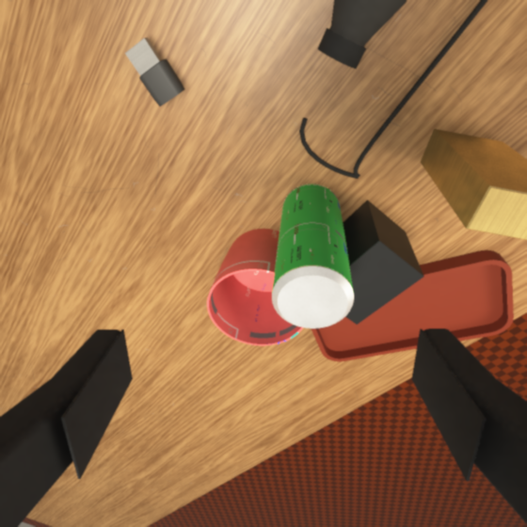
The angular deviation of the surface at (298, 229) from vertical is 0°.
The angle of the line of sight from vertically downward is 36°.
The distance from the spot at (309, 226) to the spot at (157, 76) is 16 centimeters.
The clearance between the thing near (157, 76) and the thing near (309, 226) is 12 centimeters.
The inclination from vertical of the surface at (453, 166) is 0°.
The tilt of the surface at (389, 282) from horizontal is 0°.
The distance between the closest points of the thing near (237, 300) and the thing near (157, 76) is 13 centimeters.
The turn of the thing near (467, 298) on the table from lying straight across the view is 22°.
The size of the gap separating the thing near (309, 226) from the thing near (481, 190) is 7 centimeters.
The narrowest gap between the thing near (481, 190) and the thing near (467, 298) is 8 centimeters.
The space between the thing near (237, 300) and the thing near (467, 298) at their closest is 2 centimeters.
